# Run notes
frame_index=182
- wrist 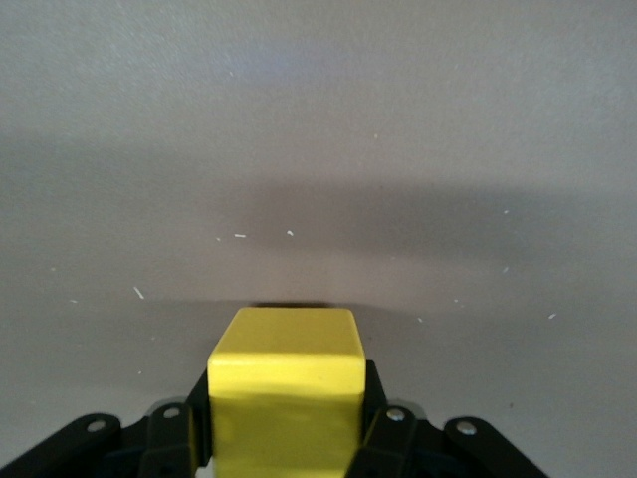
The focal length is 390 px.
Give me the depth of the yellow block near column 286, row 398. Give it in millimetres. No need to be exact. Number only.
121

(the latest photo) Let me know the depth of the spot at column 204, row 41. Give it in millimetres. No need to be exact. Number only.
147

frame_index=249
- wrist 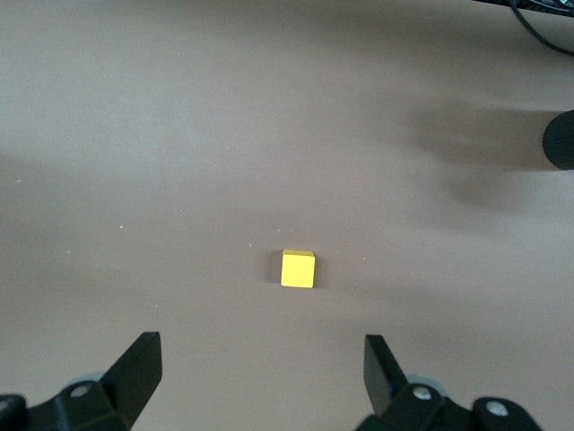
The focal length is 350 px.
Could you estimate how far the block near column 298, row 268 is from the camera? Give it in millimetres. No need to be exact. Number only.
540

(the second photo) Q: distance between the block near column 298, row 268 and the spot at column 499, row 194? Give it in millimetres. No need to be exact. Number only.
359

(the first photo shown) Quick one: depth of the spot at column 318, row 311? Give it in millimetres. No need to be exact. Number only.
165

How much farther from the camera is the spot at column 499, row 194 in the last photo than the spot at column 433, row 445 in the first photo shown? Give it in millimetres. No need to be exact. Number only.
469

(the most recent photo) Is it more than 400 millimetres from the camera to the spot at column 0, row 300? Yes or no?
Yes

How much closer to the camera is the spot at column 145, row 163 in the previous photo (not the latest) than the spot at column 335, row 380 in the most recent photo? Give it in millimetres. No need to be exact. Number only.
443

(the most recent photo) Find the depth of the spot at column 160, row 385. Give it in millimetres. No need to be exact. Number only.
607

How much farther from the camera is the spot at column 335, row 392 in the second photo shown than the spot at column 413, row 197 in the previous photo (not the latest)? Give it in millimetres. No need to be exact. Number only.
437

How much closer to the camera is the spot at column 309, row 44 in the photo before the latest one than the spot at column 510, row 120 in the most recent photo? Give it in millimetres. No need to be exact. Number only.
419

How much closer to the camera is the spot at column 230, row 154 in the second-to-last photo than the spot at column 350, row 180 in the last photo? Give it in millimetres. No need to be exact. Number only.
419

